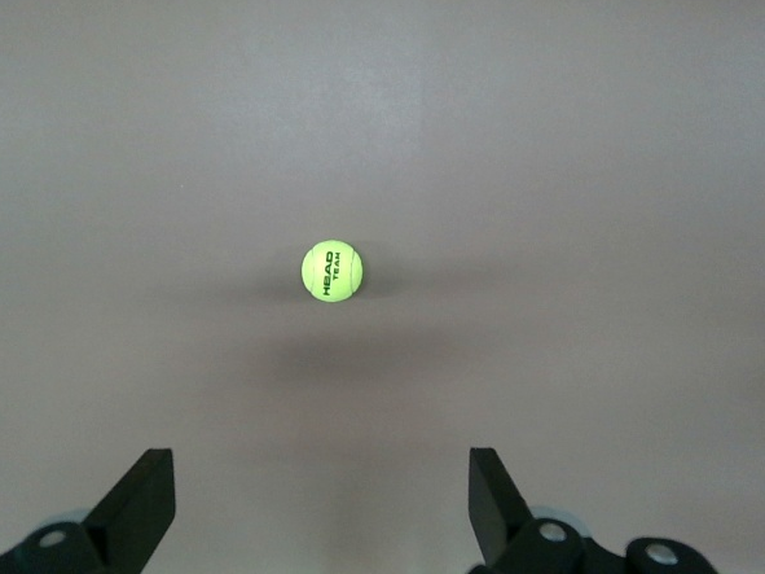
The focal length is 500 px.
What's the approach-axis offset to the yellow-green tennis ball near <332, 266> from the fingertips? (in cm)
35.9
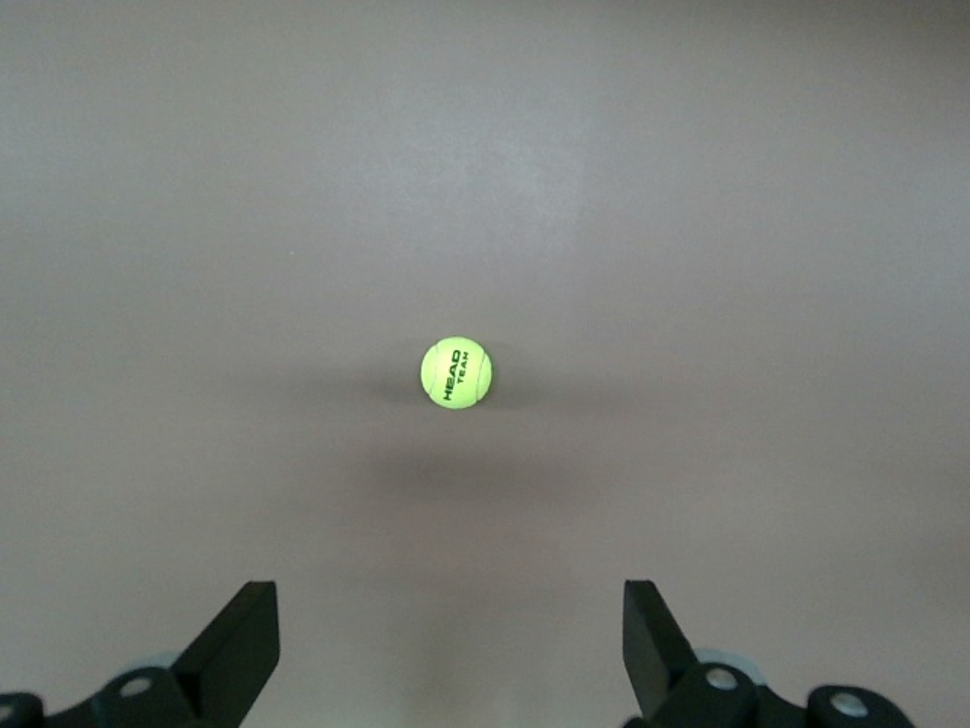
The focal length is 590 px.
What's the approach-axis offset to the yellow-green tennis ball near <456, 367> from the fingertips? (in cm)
36.2
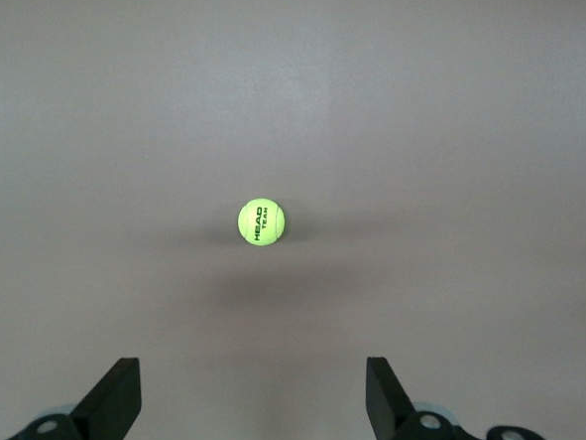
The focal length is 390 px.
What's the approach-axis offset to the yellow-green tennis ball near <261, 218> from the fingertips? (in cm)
36.0
